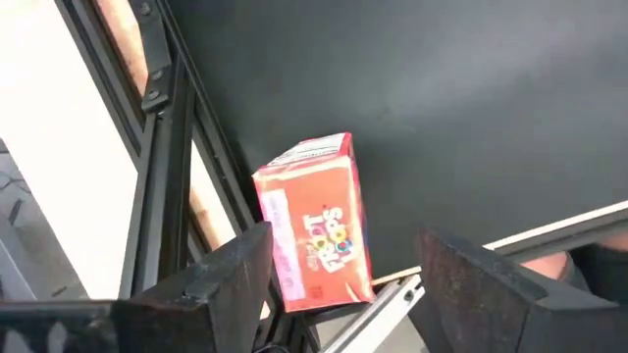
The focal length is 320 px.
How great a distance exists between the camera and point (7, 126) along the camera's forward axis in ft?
0.798

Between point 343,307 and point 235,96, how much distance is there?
0.187 m

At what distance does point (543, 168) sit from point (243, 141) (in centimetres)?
23.9

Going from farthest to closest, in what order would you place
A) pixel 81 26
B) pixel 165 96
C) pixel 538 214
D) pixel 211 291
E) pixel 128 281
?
pixel 538 214 → pixel 81 26 → pixel 165 96 → pixel 128 281 → pixel 211 291

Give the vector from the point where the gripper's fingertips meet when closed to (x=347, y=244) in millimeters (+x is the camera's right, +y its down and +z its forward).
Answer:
(3, 9, 29)

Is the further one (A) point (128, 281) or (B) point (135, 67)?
(B) point (135, 67)

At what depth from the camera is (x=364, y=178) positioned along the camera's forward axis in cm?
25.7

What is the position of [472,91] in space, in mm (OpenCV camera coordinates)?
(118, -66, 239)

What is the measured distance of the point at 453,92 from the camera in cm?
24.0

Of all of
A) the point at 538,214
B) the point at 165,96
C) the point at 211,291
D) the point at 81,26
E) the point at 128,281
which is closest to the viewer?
the point at 211,291

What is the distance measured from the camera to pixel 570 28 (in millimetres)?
227

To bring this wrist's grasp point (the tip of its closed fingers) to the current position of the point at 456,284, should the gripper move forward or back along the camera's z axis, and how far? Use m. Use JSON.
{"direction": "back", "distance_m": 0.029}

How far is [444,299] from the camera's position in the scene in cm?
8.7

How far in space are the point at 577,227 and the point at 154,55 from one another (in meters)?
0.347

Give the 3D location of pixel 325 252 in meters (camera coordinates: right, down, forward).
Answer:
(0.004, 0.032, 0.140)

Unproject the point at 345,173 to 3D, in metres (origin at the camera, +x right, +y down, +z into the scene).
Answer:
(0.012, -0.003, 0.131)

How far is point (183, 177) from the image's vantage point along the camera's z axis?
0.537 feet

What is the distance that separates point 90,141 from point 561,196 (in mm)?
375

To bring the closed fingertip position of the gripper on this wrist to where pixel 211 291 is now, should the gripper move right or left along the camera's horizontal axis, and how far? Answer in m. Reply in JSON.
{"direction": "left", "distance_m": 0.030}

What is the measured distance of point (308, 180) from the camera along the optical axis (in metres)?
0.133

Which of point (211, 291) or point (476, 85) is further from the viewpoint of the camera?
point (476, 85)

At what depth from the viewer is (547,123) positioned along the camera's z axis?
0.797 feet

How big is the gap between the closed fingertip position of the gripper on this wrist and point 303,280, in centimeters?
4.6

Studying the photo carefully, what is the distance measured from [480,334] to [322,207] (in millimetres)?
76

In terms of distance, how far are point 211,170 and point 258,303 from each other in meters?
0.170

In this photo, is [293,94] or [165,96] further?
[293,94]

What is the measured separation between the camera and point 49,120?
23.7 centimetres
